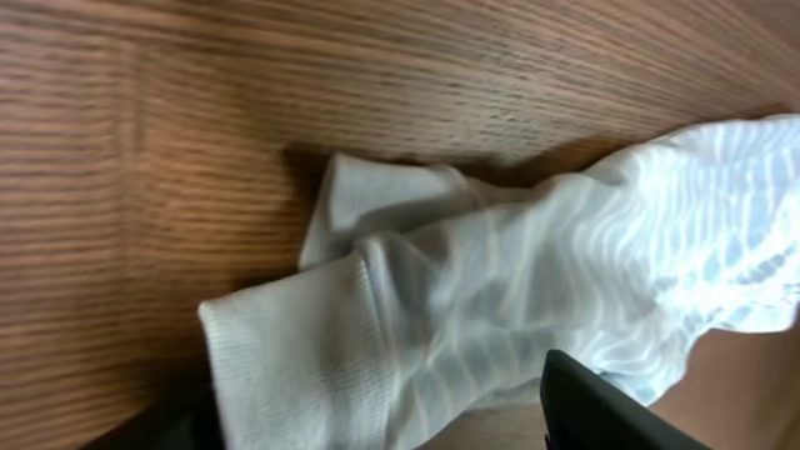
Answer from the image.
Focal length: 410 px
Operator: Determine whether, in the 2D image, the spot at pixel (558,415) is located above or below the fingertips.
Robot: Below
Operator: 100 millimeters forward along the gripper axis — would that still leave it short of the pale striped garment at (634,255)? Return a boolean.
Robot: False
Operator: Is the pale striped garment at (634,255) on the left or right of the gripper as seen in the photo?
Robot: right
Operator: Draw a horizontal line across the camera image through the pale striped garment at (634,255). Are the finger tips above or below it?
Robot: Below
